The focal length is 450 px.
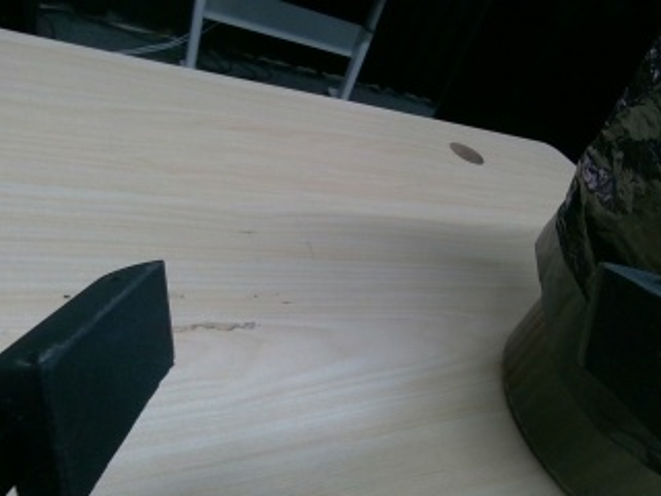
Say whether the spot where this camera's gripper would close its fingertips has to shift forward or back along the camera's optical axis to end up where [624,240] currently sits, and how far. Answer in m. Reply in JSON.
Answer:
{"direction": "forward", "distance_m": 0.080}

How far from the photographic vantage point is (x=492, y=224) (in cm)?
45.8

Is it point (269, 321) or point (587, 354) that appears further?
point (269, 321)

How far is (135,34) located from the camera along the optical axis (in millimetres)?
2101

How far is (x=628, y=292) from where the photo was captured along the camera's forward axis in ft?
0.273

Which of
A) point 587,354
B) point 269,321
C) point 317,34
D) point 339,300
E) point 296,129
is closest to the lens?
point 587,354

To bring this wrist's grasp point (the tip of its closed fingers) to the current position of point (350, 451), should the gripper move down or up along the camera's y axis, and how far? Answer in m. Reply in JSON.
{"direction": "down", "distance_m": 0.095}

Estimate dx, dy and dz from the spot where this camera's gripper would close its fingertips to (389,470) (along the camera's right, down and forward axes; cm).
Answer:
(1.9, 10.5, 11.2)

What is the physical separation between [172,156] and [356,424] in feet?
0.820

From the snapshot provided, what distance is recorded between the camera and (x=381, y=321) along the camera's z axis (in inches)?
11.86

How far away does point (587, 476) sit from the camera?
23.6 cm

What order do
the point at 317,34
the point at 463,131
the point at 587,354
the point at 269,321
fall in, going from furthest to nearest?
the point at 317,34 → the point at 463,131 → the point at 269,321 → the point at 587,354

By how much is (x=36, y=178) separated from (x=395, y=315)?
0.255m

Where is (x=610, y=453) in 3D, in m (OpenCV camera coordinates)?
(0.142, 0.104, 0.223)

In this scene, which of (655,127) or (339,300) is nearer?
(655,127)

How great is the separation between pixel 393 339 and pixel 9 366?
0.254 meters

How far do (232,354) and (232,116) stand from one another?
27.2 cm

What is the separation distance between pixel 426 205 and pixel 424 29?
2.424 m

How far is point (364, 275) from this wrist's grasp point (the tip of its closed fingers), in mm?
217

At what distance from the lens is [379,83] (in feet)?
8.800

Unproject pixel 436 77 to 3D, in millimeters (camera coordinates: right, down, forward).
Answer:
(646, -1034, 2707)

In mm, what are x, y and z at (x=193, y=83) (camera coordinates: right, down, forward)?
(-142, -170, 466)

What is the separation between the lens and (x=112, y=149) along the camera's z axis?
34.2 centimetres

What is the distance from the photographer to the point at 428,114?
2614 millimetres

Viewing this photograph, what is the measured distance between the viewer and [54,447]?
0.193 feet

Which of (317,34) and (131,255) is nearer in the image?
(131,255)

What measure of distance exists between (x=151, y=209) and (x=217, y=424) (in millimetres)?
160
